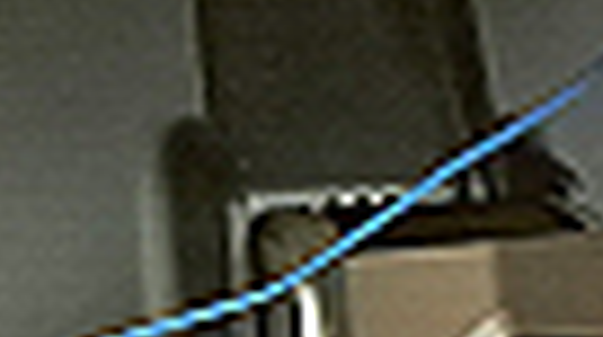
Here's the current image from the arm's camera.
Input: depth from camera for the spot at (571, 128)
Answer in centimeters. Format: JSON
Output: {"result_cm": 55.5}
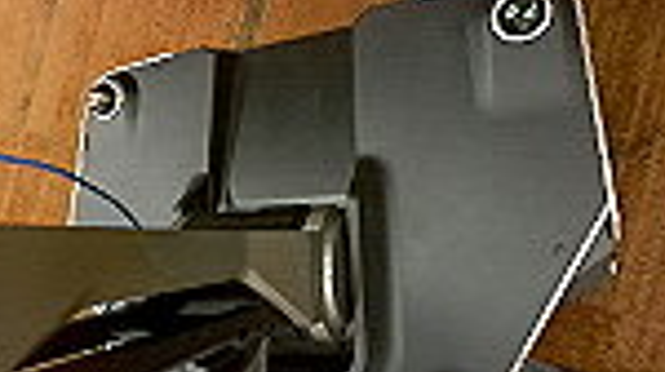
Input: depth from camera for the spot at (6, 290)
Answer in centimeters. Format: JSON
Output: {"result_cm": 13.9}
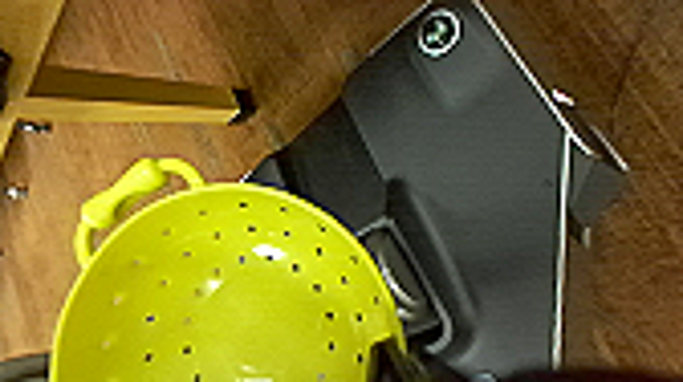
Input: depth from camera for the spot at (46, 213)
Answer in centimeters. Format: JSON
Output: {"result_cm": 223.0}
